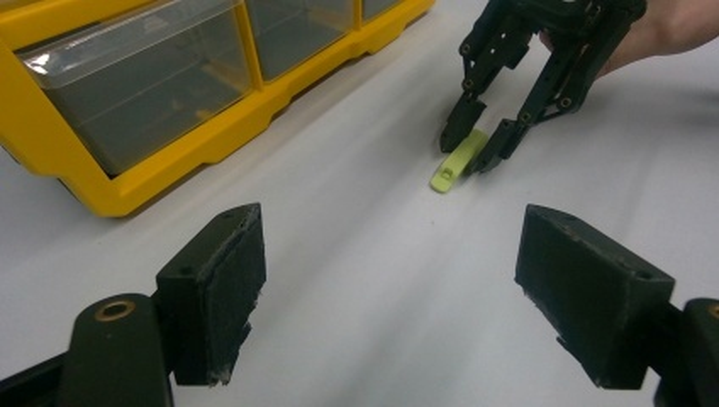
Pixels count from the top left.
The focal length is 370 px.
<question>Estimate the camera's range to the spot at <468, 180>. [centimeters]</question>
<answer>25cm, roughly.</answer>
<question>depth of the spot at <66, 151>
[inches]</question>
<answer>It's roughly 7in from the lens.</answer>
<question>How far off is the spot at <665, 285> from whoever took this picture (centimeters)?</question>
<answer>Its depth is about 6cm.</answer>
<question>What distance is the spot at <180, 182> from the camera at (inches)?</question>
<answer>Around 10in.</answer>
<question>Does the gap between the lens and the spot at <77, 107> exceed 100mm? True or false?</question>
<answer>True</answer>
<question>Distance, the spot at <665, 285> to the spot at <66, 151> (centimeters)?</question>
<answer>Around 23cm, point to point.</answer>
